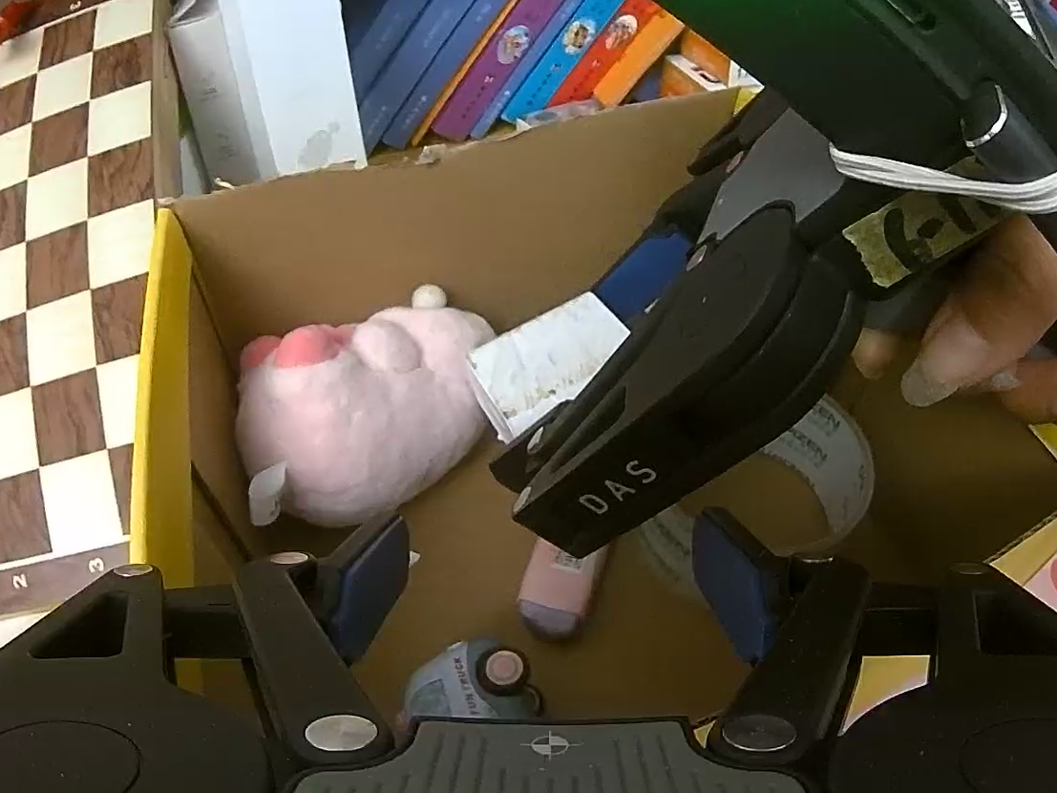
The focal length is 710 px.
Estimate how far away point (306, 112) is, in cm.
26.8
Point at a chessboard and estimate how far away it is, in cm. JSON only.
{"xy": [38, 164], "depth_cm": 23.7}
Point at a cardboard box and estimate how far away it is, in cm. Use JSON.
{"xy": [516, 220], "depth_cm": 28.1}
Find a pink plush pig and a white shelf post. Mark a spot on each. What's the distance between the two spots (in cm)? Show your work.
Pink plush pig: pixel (351, 418), depth ≈ 21.9 cm
White shelf post: pixel (288, 125), depth ≈ 26.9 cm
Gap in the image plane ≈ 12.3 cm
Depth gap = 26.9 - 21.9 = 5.0 cm
Straight-line distance = sqrt(gap in the image plane^2 + depth gap^2) = sqrt(12.3^2 + 5.0^2) = 13.3 cm
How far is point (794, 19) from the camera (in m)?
0.077
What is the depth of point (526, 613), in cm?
23.6
